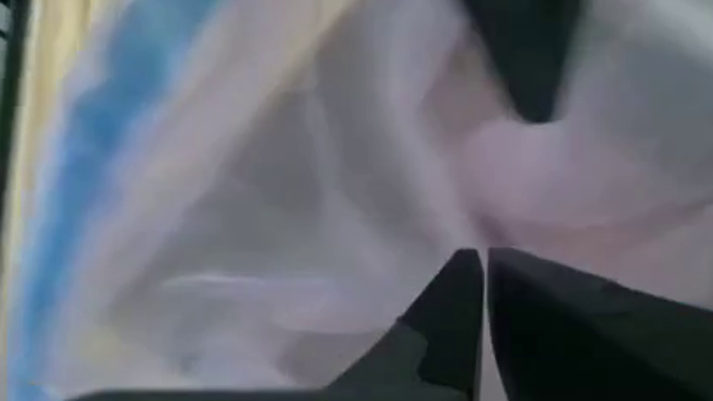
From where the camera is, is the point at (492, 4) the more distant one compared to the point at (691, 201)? nope
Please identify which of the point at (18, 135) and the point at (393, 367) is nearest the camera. the point at (393, 367)
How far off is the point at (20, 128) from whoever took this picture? ~501 mm
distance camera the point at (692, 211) ~235 mm
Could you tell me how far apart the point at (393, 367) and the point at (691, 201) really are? ~225 mm
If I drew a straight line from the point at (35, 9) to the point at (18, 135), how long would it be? ~122 mm
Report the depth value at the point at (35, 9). ~533 mm
